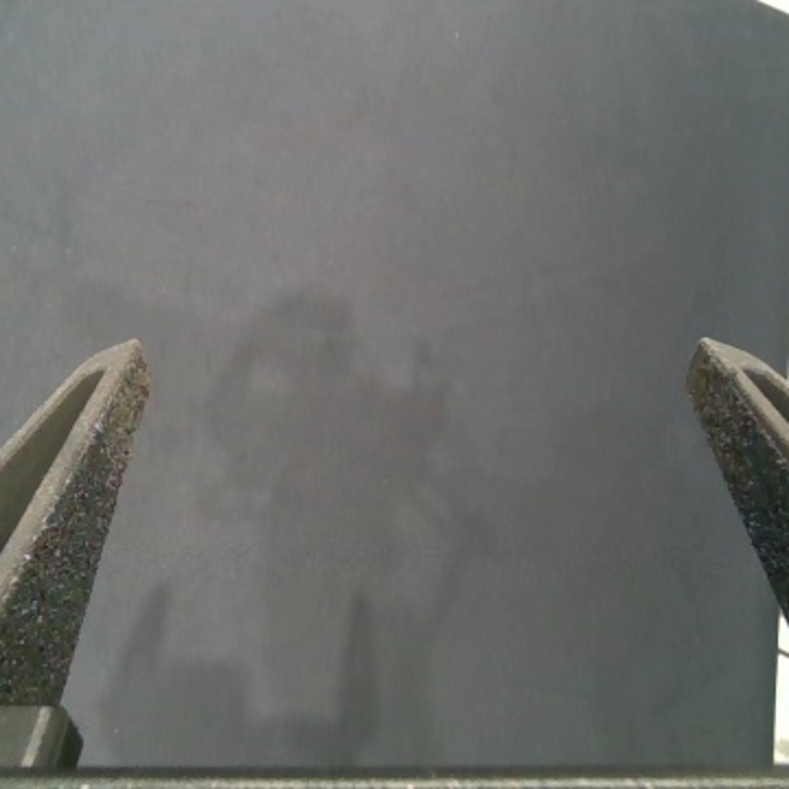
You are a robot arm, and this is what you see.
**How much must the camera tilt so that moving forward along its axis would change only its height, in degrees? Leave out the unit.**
24

